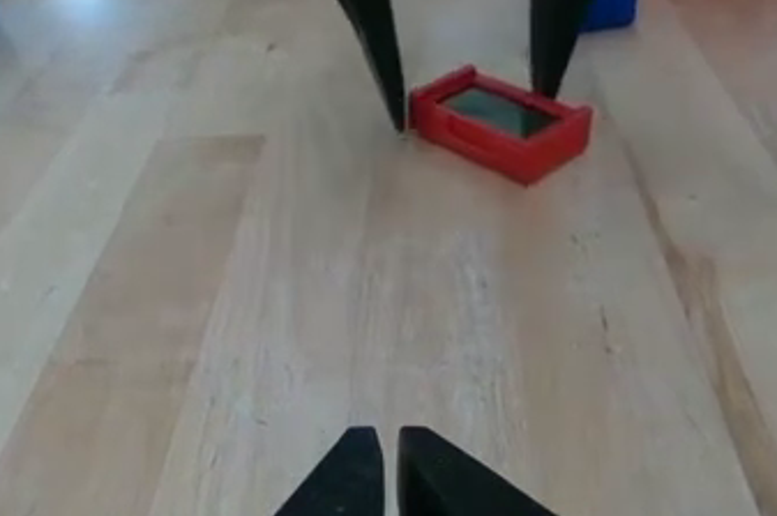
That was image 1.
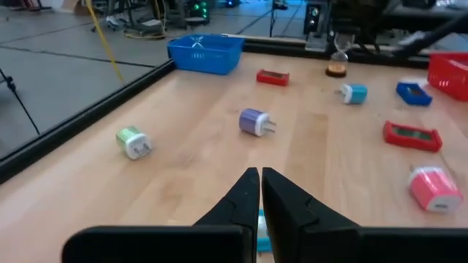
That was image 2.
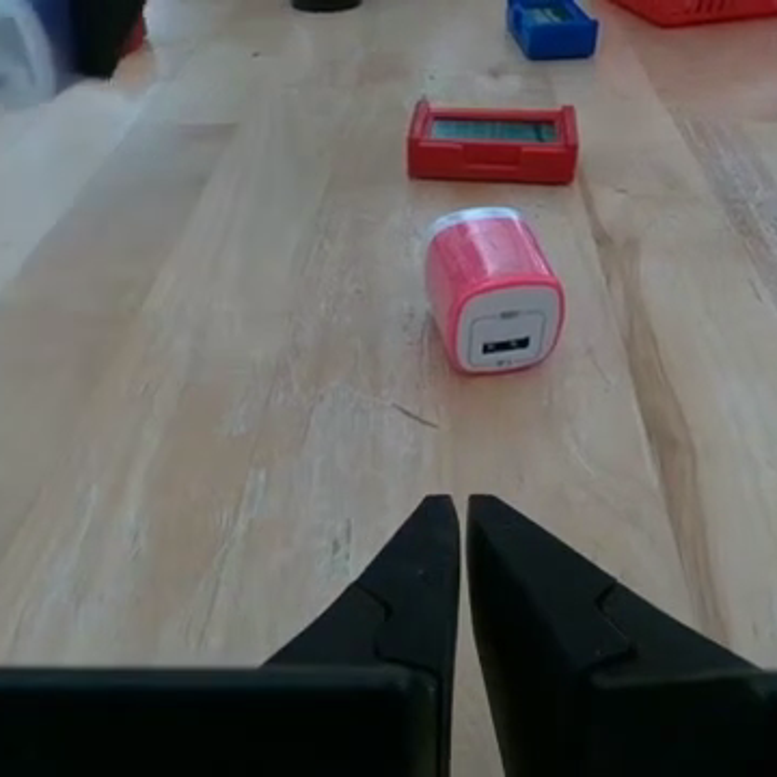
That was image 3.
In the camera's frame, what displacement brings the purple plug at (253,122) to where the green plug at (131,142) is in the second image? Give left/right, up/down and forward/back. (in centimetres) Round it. 15 centimeters to the left, 3 centimeters down and 4 centimeters back
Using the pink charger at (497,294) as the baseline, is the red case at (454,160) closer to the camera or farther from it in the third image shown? Farther
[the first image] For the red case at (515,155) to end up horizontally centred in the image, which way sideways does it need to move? Left
